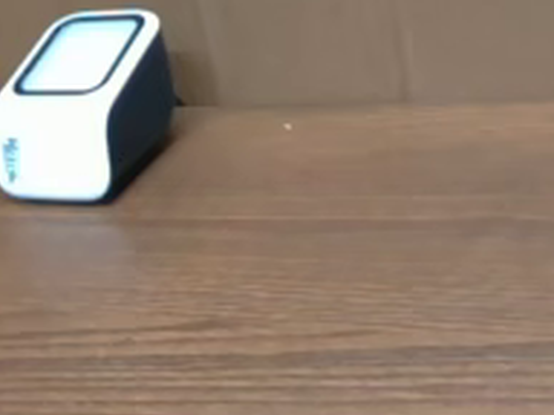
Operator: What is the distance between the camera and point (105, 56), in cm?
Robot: 60.9 cm
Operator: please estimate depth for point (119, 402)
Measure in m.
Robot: 0.421 m
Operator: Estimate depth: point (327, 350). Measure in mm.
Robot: 428 mm
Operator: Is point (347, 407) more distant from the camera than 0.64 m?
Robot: no
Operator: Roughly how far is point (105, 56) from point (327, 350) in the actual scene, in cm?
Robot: 27.8 cm
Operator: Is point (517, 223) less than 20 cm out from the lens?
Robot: no
